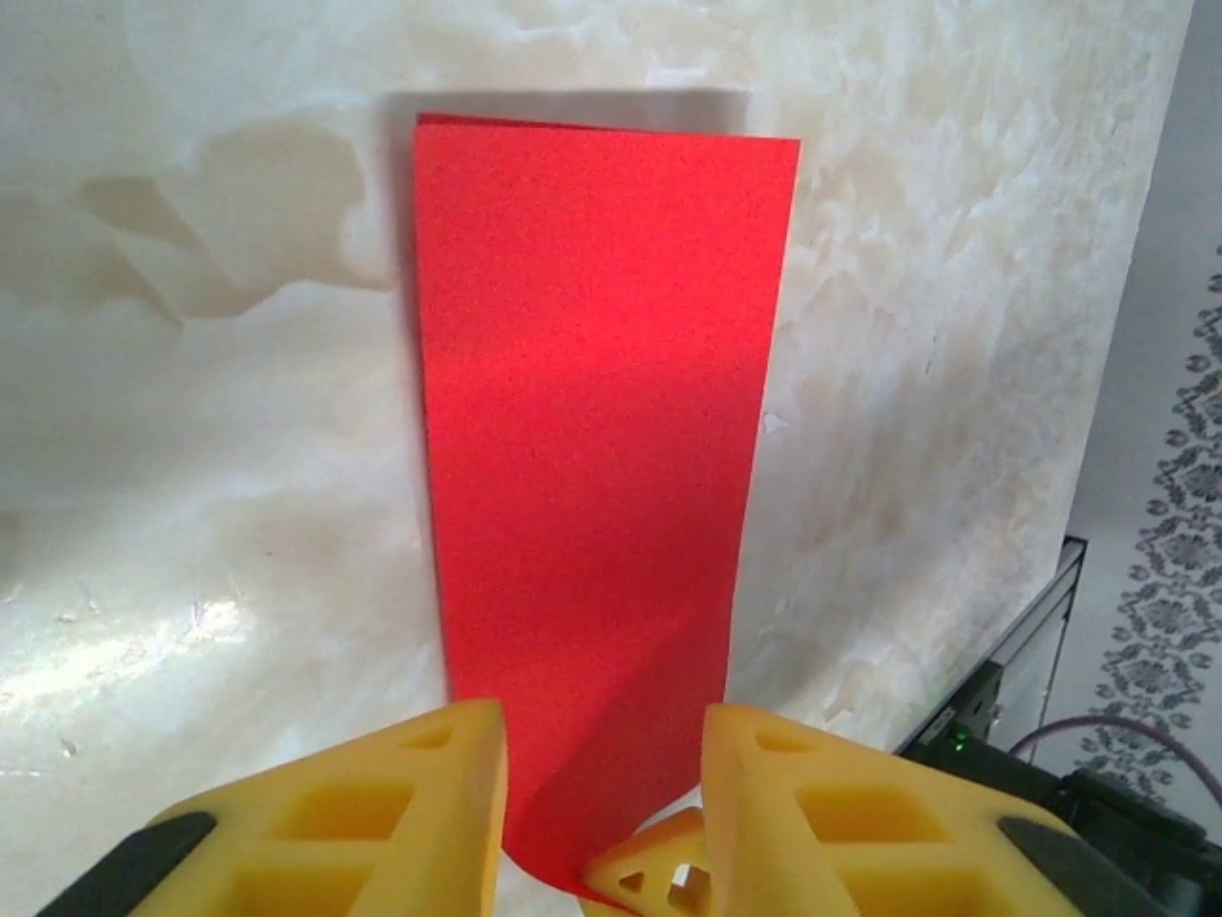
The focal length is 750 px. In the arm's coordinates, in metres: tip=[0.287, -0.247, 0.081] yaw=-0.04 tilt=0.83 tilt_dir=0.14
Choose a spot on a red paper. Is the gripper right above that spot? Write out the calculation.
Red paper: pixel (600, 266)
Spot straight below the gripper: (337, 572)
Error right in the image ≈ 0.060 m
Error up in the image ≈ 0.051 m
Image right, in the arm's axes = (cos(yaw), sin(yaw)) = (cos(-0.04), sin(-0.04)) = (0.999, -0.040)
Image up, in the arm's axes = (-sin(yaw), cos(yaw)) = (0.040, 0.999)
Move = error right × image right + error up × image up = 0.060 × (0.999, -0.040) + 0.051 × (0.040, 0.999) = (0.062, 0.049) m
New position = tip + move = (0.287, -0.247) + (0.062, 0.049) = (0.349, -0.198) m
Distance to move = √(0.062² + 0.049²) = 0.079 m
Lined up (within 0.02 m)? 0.079 ≥ 0.02, so no
